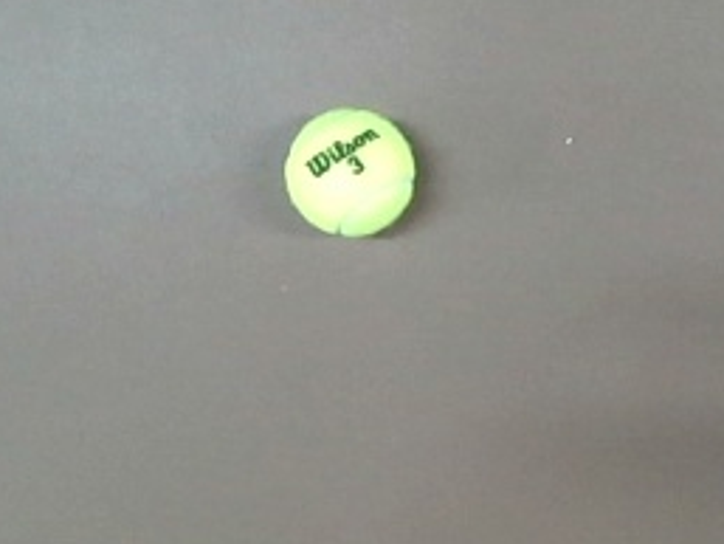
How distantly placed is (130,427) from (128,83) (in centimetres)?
19.7

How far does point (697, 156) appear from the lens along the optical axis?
1.991ft

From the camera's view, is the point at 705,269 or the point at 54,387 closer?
the point at 705,269

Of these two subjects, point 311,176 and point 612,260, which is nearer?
point 311,176

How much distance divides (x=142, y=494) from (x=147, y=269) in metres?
0.132

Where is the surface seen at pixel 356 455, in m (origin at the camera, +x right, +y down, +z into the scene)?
(-0.002, 0.107, 0.641)

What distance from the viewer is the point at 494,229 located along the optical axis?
24.49 inches

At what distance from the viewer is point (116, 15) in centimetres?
63.3

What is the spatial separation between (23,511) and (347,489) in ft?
0.624

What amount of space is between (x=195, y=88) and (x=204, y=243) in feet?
0.288

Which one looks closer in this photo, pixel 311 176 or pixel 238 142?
pixel 311 176

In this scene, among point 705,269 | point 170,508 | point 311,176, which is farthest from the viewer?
point 170,508

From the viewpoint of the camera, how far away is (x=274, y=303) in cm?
63.9

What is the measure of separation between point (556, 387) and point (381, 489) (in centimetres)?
11.8

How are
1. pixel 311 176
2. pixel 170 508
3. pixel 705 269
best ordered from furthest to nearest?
pixel 170 508 > pixel 705 269 > pixel 311 176

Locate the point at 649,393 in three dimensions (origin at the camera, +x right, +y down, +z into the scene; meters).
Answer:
(0.167, 0.071, 0.621)

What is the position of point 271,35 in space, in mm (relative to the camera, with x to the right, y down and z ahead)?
(-49, -133, 626)

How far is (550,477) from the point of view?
63.1 centimetres

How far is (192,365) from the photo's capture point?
64.7cm

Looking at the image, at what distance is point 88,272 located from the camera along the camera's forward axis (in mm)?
648

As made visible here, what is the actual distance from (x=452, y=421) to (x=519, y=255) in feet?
0.342

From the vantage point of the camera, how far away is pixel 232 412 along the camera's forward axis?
2.122 feet

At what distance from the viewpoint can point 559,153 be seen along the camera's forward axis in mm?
615
